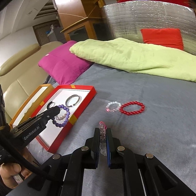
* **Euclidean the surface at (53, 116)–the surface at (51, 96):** 32 centimetres
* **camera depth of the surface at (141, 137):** 18 centimetres
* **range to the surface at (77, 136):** 24 centimetres
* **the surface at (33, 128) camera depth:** 11 centimetres
